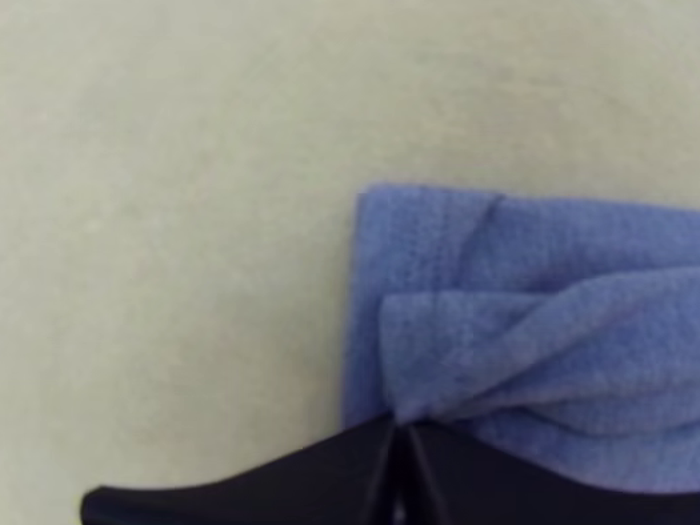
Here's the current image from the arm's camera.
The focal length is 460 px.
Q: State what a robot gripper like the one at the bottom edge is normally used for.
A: It is normally used for grasping and holding objects.
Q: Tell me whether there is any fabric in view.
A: Yes, there is.
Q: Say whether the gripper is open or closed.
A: It looks closed.
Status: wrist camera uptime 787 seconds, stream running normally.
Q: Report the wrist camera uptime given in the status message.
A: The wrist camera uptime is 787 seconds.
Q: Okay, the surface at column 47, row 440 versus the surface at column 95, row 180: which one's closer to the camera?
A: The surface at column 47, row 440.
Q: Give the depth of the t-shirt at column 644, row 339 relative to the camera. Give it in cm. Round it.
A: 11 centimetres.
Q: does the surface at column 335, row 308 sit further than 19 centimetres away from the lens
A: Nope.
Q: Find the depth of the surface at column 254, row 411. Give it in cm. Round it.
A: 12 centimetres.
